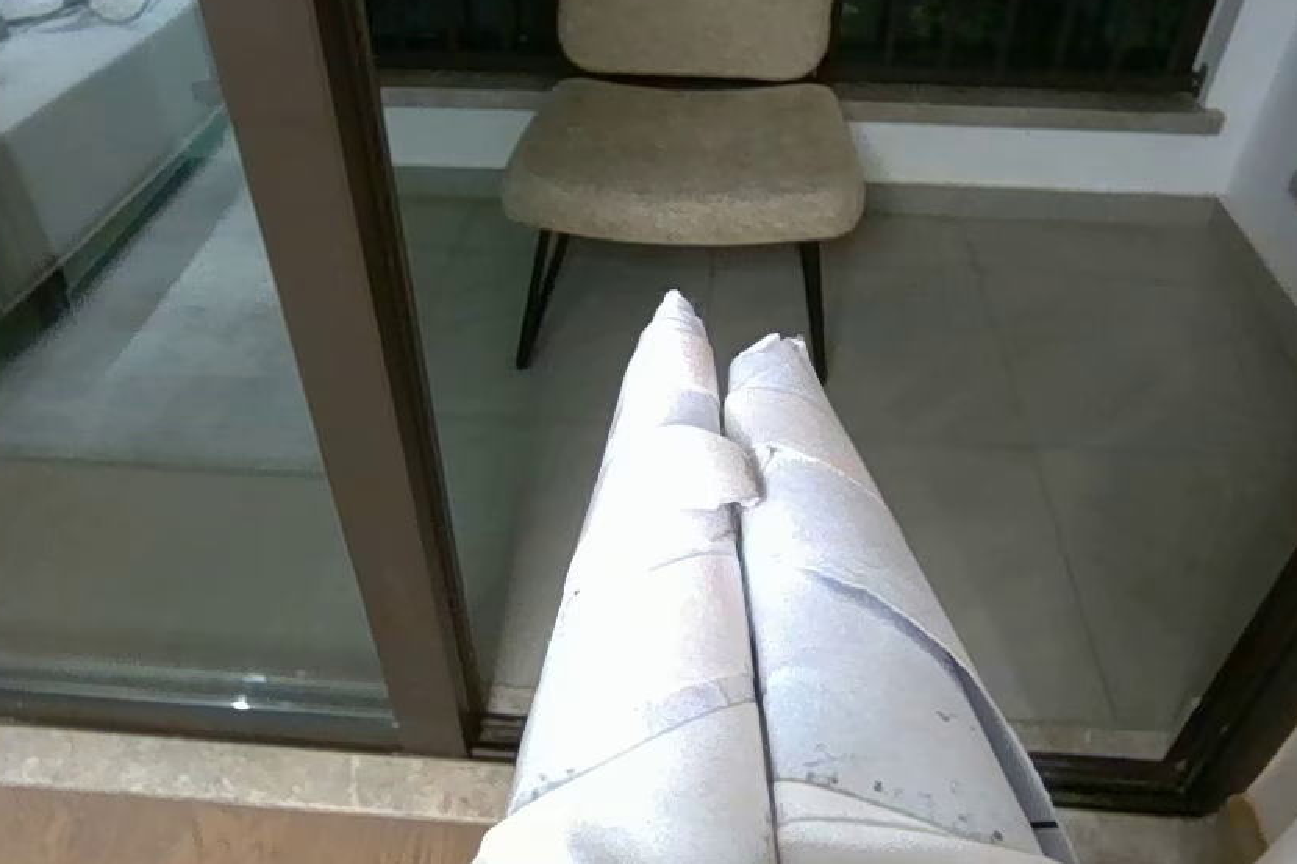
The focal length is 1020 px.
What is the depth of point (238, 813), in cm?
128.1
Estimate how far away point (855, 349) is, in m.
2.008
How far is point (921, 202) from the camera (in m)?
2.357
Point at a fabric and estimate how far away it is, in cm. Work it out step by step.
Pixel: (647, 164)
Edges: (512, 158), (860, 167)
Size in pixels = √((860 - 512)² + (167 - 158)²) = 348 px
Physical size ≈ 62.1 cm
Distance = focal length · physical size / size in pixels = 1020 · 62.1 / 348 = 182.0 cm
